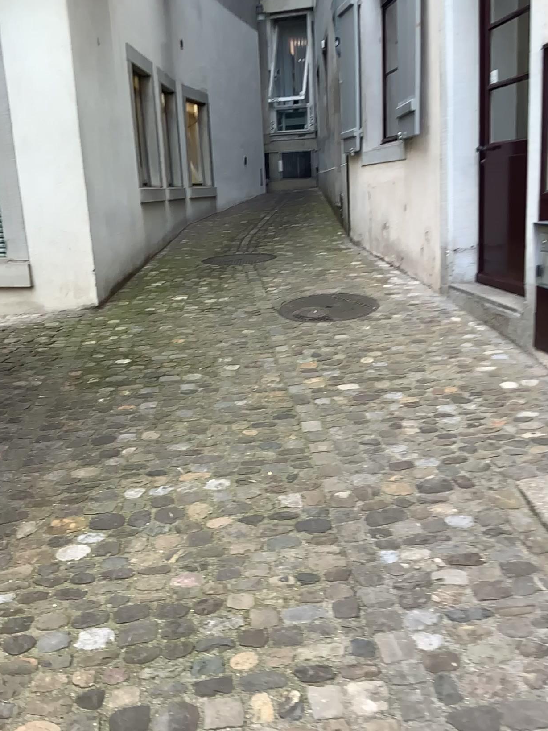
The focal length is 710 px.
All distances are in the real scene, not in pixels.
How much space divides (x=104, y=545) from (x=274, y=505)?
0.62 meters

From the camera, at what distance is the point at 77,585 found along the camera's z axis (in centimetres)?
223

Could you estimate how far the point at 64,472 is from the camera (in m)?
2.96

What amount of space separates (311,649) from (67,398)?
2247 millimetres

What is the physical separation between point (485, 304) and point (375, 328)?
0.77 m

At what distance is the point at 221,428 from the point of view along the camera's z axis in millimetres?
3263

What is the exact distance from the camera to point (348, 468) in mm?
2831

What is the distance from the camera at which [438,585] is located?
2130 mm

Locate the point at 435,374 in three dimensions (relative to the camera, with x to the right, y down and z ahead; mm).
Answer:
(837, 48, 3680)

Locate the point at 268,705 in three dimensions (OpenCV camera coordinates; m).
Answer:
(-0.01, 0.84, 1.76)

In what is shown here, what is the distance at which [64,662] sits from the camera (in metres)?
1.92

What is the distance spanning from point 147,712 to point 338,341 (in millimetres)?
2830

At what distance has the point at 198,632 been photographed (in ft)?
6.58

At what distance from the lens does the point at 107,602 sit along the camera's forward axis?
214cm

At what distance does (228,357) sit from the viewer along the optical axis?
4.17m

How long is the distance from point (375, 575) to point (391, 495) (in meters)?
0.47

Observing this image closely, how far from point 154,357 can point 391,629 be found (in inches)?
103

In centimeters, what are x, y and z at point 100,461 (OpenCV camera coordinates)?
(-73, 41, 302)
